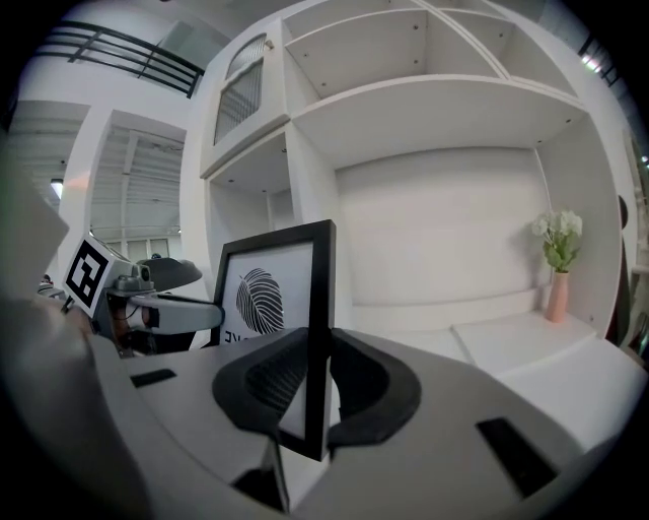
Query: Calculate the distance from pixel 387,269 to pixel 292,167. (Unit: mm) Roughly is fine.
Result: about 355 millimeters
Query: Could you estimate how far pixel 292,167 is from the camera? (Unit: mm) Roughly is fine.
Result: about 224 millimeters
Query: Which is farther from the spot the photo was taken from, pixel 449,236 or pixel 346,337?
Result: pixel 449,236
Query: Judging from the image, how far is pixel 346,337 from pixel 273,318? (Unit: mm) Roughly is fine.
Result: about 67 millimeters
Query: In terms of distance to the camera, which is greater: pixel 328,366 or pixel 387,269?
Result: pixel 387,269
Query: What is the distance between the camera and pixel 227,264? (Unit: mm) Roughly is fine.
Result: about 160 millimeters
